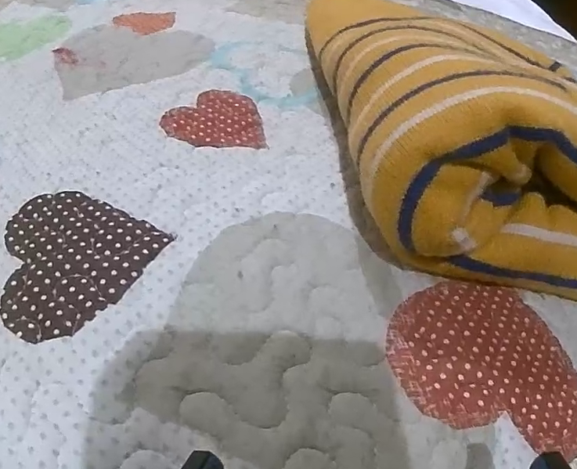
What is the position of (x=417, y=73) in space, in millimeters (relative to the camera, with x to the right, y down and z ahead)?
(50, -67, 185)

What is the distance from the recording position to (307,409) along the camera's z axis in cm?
13.8

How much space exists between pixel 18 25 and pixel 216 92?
211 mm

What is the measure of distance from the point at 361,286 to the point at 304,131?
0.11 meters

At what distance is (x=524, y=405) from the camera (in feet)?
0.49

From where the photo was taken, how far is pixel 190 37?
1.097 feet

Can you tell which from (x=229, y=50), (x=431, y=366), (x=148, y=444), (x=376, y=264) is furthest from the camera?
(x=229, y=50)

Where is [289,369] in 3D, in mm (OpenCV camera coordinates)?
(0, 43, 148)

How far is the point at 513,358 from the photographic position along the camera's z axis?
166 mm

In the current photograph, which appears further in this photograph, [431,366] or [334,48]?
[334,48]

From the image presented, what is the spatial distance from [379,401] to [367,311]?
0.125ft

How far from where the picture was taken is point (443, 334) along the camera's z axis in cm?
16.9

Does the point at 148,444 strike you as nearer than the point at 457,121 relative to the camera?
Yes

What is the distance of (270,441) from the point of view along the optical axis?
12.8cm

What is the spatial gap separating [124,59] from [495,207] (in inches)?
9.89

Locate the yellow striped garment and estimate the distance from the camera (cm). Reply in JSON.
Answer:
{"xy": [485, 149], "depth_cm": 16.0}

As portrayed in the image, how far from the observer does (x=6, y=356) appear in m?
0.13

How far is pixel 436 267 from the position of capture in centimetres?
19.1
